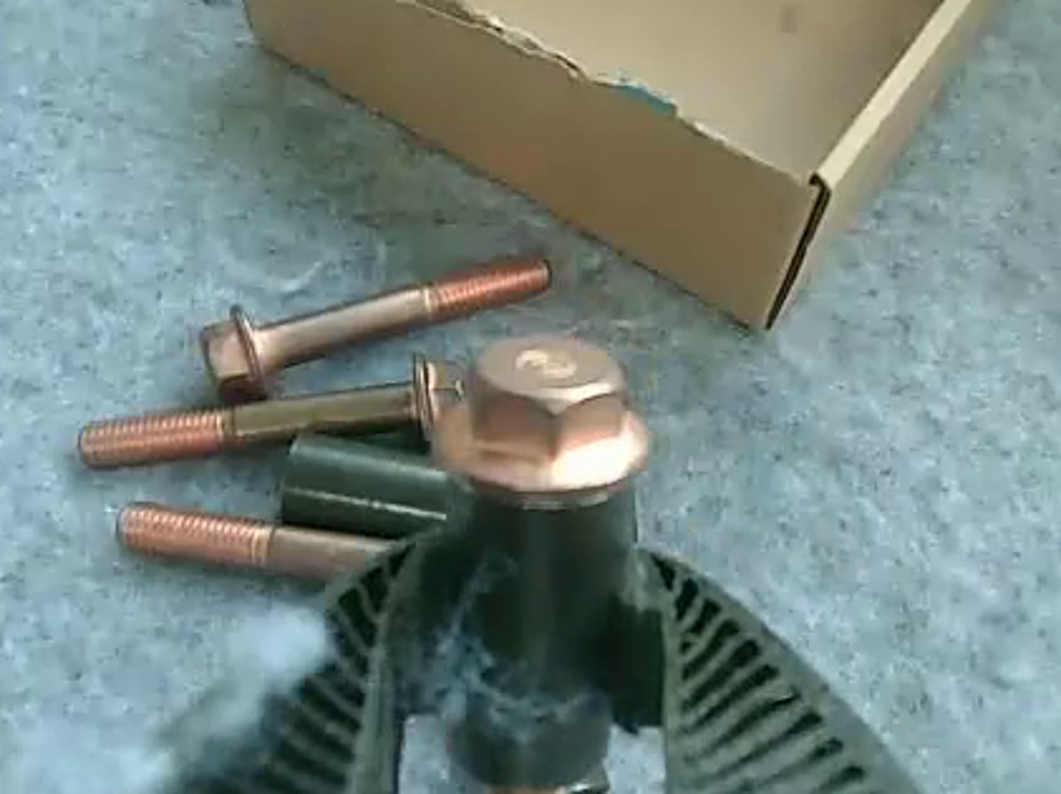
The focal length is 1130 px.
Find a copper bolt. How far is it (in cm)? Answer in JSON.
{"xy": [245, 351], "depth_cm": 22.0}
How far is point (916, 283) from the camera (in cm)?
26.4
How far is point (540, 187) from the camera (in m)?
0.257
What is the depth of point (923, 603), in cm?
22.2
